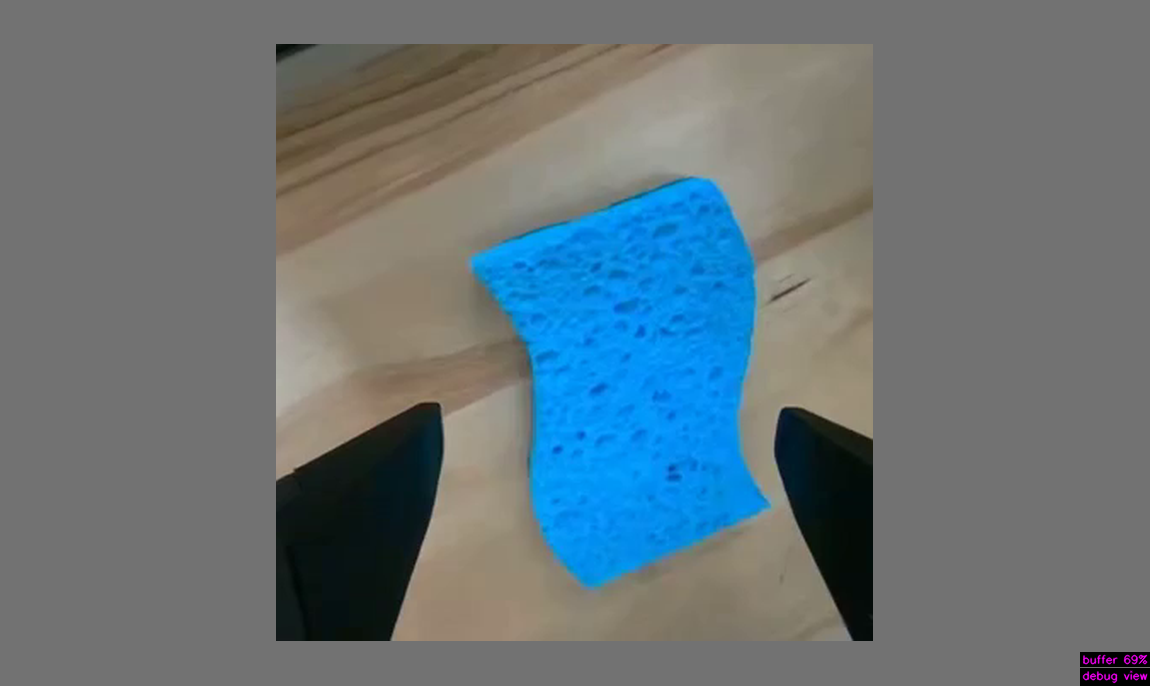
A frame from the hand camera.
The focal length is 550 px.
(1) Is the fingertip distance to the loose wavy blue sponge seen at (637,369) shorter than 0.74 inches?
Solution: No.
